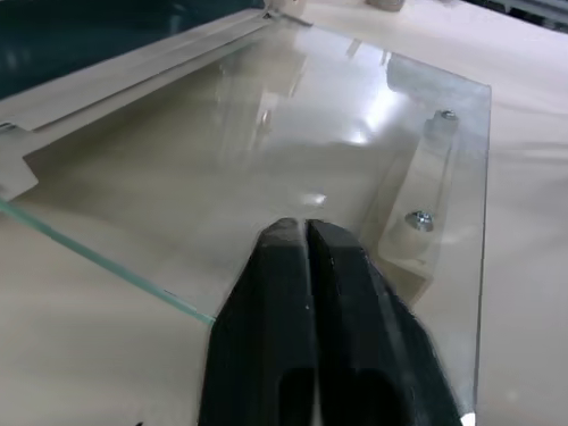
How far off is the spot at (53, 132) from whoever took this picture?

That's 140mm.

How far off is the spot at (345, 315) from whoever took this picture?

That's 63mm.

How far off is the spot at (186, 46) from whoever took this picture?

That's 221mm.

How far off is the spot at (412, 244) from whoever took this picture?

That's 156mm.

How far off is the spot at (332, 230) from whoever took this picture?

That's 86mm.

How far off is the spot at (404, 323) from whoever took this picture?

That's 66mm.

